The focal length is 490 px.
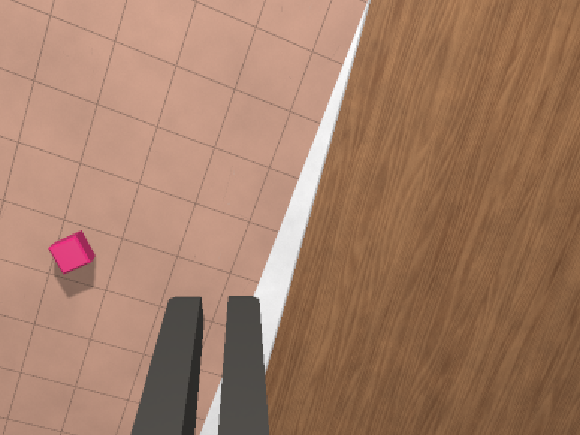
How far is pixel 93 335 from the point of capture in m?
0.355

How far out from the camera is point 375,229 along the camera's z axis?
1089 mm

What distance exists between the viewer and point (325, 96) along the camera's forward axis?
358 mm

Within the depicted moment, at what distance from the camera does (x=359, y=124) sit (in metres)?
1.039

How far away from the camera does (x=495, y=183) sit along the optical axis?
112.3 cm

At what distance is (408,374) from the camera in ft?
3.857

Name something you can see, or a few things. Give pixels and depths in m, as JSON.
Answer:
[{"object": "block", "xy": [72, 251], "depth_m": 0.321}]

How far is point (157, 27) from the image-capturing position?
0.328m
